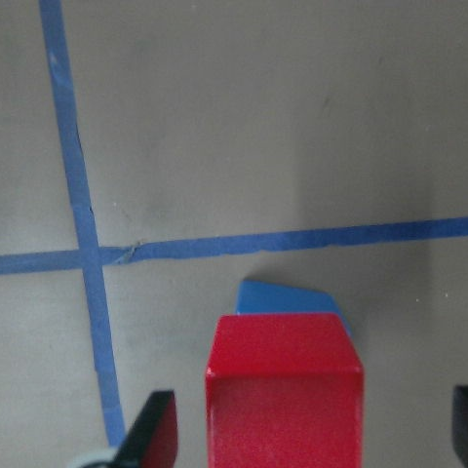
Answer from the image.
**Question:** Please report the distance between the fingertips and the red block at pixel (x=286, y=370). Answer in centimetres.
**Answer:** Close to 2.5 centimetres.

